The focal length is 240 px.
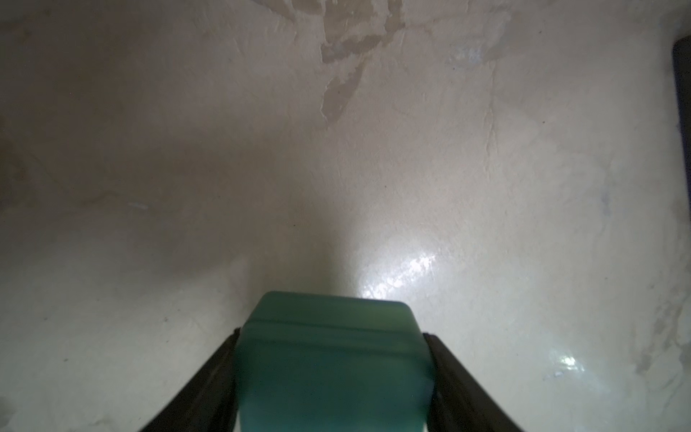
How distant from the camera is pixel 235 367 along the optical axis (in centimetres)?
8.0

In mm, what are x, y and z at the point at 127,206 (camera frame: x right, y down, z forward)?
(-102, -2, 119)

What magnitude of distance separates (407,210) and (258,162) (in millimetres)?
86

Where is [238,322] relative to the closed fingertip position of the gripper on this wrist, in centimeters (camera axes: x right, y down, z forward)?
(-5.3, 0.8, 3.9)

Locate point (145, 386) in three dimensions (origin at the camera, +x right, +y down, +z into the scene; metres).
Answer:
(-0.102, 0.090, 0.131)

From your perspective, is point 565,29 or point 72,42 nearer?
point 72,42

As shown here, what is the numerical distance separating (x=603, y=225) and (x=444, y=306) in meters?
0.121

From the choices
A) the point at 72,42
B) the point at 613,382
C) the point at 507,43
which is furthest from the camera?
the point at 613,382

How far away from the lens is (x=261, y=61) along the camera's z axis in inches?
4.70

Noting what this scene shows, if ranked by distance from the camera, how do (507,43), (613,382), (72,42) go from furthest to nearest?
(613,382)
(507,43)
(72,42)

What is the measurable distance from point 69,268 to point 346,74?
165 mm

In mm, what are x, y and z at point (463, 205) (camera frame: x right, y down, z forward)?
(77, -3, 145)

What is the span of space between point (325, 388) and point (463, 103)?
5.74 inches

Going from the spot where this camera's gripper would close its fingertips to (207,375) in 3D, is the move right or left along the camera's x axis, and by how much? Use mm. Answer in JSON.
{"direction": "left", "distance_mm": 39}

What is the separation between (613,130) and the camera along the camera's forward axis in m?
0.153

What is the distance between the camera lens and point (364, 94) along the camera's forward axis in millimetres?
128

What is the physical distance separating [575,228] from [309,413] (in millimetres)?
192

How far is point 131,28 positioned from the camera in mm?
110

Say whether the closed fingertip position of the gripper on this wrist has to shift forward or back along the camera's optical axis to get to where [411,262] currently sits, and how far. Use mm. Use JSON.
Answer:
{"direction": "forward", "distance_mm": 49}

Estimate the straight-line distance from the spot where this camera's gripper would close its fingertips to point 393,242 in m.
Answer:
0.066

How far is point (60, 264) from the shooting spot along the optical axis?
11.8 centimetres

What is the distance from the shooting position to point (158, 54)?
0.113 meters

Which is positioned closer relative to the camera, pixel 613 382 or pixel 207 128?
pixel 207 128

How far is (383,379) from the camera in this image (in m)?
0.075

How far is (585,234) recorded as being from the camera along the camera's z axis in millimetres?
160

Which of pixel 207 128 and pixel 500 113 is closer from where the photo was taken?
pixel 207 128

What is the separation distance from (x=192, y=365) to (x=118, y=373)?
0.037 m
